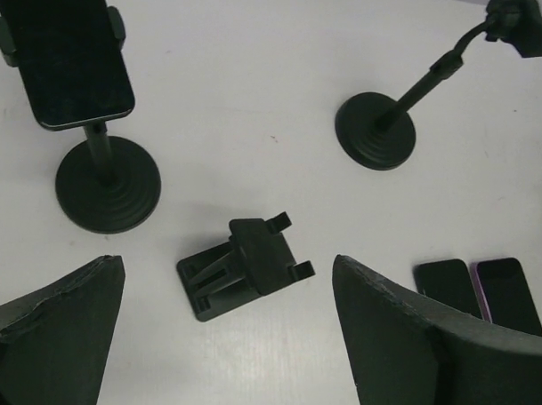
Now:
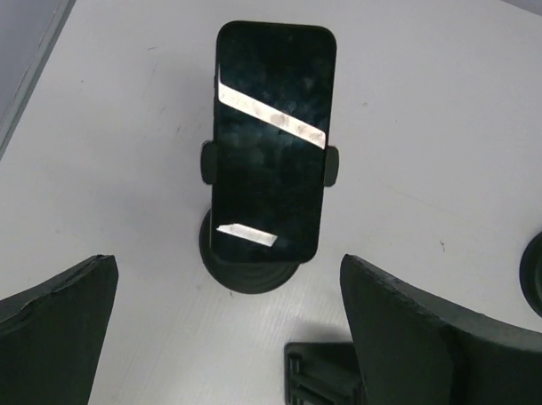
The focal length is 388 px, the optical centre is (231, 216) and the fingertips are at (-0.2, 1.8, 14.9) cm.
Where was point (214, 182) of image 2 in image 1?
[16, 52]
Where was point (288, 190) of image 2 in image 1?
[87, 51]
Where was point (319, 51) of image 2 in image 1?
out of view
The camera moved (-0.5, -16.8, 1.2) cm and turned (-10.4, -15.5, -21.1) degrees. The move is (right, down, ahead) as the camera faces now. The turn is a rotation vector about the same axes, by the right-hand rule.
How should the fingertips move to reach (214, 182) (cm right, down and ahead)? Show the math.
Match in image 1: (16, 52)
Lens distortion: small
Without the rotation = (16, 52) rotated by (10.4, 15.5, 21.1) degrees = (205, -70)
Parallax in y = -70 - 182 = -252 px
Pixels from centre = -70 - 216 = -286 px
Depth = (focal length · move down - pixels from centre · move ahead) / parallax = (388 · (-16.8) - (-286) · 1.2) / (-252) = (-6518.4 - (-343.2)) / (-252) = -6175.2 / (-252) = 24.5 cm
Right of the camera = (x - centre x) · depth / focal length = (214 - 231) · 24.5 / 388 = -1.1 cm
Down from the camera = (y - centre y) · depth / focal length = (182 - 216) · 24.5 / 388 = -2.1 cm
Offset = (right, down, depth) - fingertips = (-1.1, -2.1, 24.5) - (-0.2, 1.8, 14.9) = (-0.9, -3.9, 9.6) cm
Between the fingers? no
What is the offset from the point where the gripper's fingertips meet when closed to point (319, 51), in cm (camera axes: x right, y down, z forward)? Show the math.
Match in image 1: out of view, so can't triangulate
Depth by eye ≈ 22.6 cm
Right of the camera = (x - centre x) · depth / focal length = (319 - 231) · 22.6 / 388 = 5.1 cm
Down from the camera = (y - centre y) · depth / focal length = (51 - 216) · 22.6 / 388 = -9.6 cm
Offset = (right, down, depth) - fingertips = (5.1, -9.6, 22.6) - (-0.2, 1.8, 14.9) = (5.3, -11.4, 7.7) cm
Between the fingers? no
